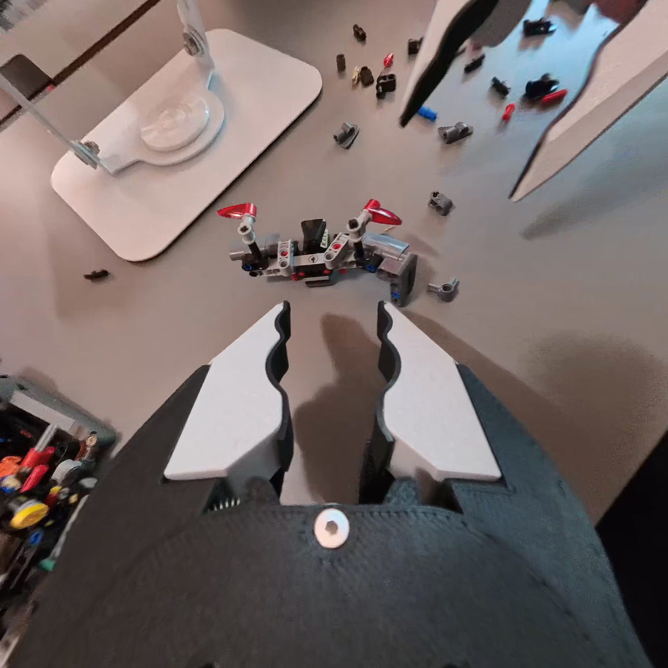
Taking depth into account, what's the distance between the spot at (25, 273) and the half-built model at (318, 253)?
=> About 10 inches.
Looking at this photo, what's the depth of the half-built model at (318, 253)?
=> About 7 inches.
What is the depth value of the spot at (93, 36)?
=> About 13 inches.
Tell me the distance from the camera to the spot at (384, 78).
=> About 9 inches.
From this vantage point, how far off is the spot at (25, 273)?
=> About 9 inches.
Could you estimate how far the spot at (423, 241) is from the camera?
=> About 7 inches.
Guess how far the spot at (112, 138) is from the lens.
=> About 10 inches.
